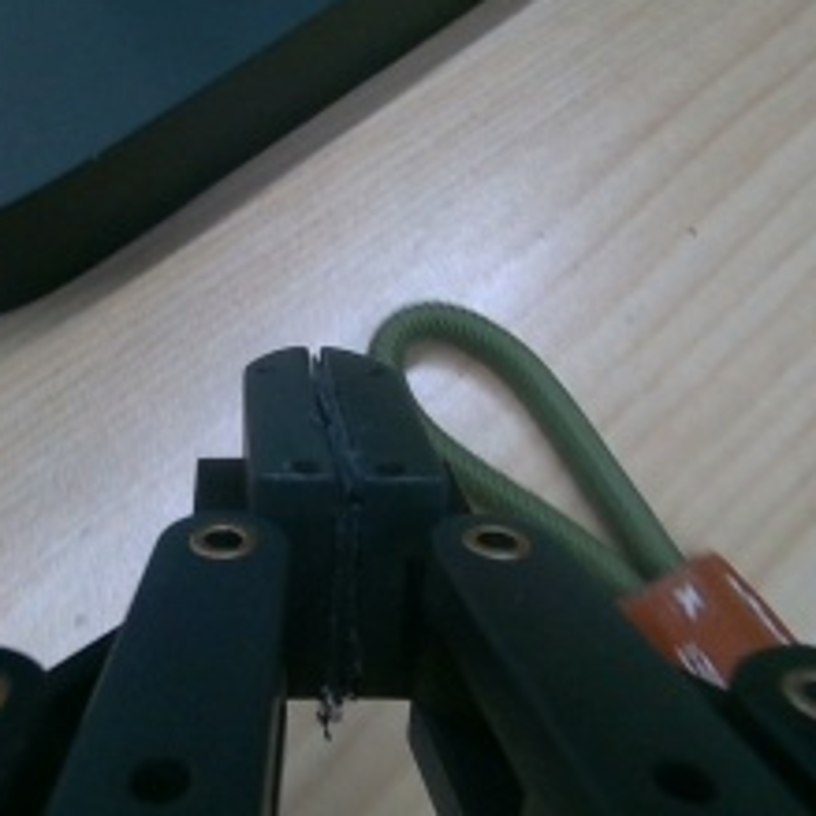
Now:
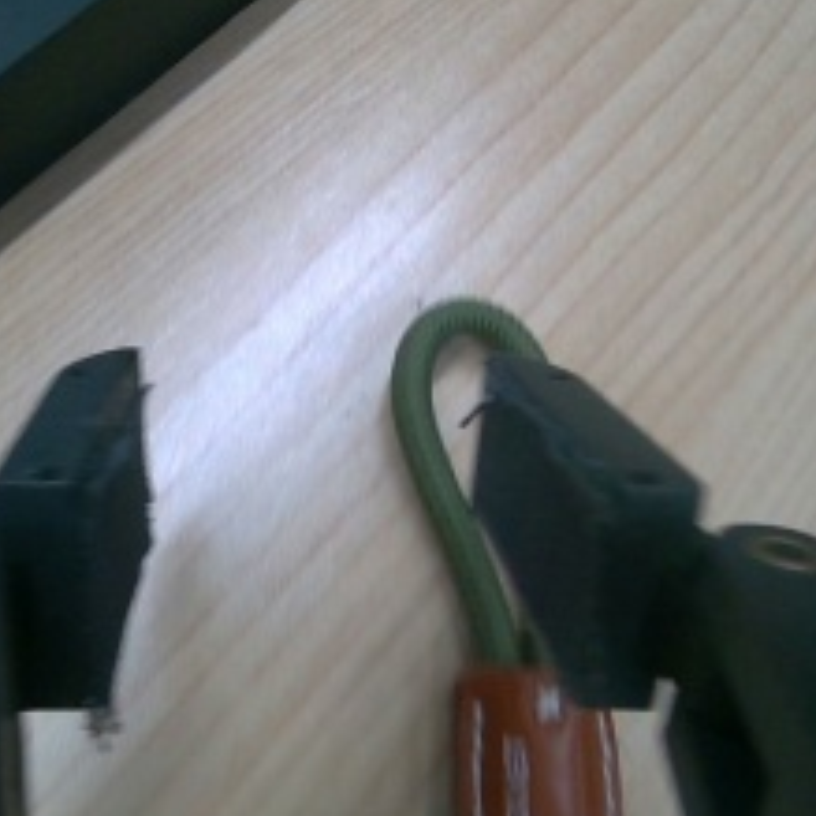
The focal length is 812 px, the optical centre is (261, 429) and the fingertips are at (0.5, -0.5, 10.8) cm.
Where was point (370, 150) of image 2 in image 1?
[573, 154]
